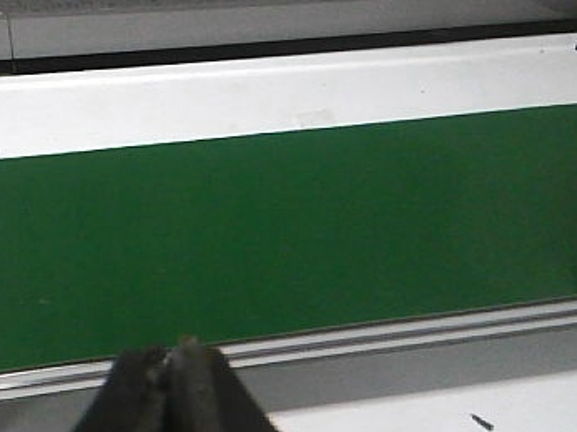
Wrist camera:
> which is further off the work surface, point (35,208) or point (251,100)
point (35,208)
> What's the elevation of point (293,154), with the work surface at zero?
69mm
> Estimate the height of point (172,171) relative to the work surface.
68mm
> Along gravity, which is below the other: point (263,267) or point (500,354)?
point (500,354)
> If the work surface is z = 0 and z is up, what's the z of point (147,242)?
68mm
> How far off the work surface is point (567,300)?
71mm
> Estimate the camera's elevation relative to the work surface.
399mm
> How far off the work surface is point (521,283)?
71mm
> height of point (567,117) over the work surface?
70mm
